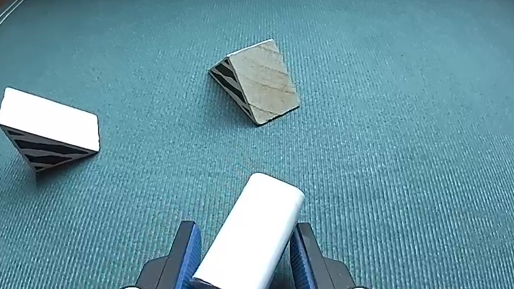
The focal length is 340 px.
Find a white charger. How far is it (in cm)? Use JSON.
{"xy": [237, 268], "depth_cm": 9.2}
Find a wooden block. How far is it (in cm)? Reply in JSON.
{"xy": [253, 74], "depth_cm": 18.1}
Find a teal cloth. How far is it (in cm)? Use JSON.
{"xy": [424, 148], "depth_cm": 16.7}
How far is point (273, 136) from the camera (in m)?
0.177
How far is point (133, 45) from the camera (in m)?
0.243
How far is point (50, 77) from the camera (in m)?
0.224
